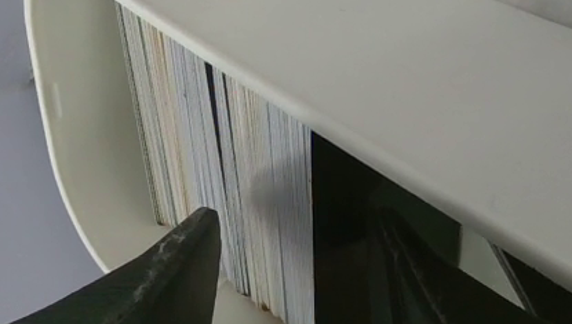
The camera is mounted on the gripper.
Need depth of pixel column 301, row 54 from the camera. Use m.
approximately 0.115 m
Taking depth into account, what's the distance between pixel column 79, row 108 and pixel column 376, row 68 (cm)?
approximately 10.8 cm
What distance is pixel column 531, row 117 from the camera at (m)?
approximately 0.102 m
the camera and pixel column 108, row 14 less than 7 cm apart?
no
